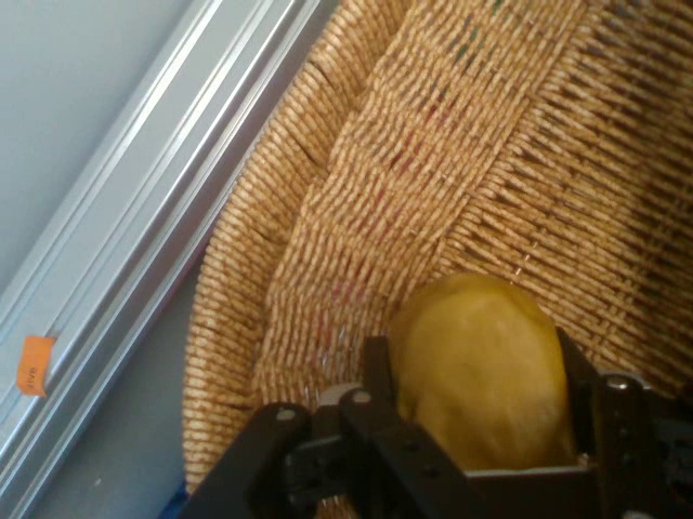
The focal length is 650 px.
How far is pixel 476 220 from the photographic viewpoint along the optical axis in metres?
0.231

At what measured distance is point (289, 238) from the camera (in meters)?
0.206

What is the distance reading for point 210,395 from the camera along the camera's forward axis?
182 millimetres

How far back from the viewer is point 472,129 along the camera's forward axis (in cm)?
23.2

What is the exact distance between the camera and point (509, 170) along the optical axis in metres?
0.231

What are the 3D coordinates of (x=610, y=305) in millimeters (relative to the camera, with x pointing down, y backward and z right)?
(15, -214, 85)

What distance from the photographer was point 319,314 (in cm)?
21.9

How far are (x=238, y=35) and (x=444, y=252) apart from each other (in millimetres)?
205

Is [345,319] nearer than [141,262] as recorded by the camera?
Yes

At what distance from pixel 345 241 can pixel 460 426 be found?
85 millimetres

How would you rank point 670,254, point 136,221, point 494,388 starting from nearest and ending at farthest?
point 494,388 → point 670,254 → point 136,221

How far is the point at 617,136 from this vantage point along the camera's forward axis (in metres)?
0.223

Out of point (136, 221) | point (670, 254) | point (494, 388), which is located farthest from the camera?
point (136, 221)

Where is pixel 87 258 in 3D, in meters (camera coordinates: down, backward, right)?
(0.000, -0.370, -0.146)

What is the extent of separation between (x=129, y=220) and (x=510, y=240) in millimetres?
230

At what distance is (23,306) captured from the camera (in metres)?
0.375

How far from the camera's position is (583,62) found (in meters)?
0.232

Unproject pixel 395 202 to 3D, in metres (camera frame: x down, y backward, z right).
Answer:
(-0.020, -0.229, 0.017)

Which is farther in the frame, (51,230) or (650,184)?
(51,230)

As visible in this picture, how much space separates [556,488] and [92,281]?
1.022 ft

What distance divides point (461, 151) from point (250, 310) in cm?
9.5

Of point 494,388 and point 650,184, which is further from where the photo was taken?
point 650,184

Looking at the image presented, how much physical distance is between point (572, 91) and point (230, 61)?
0.208 metres
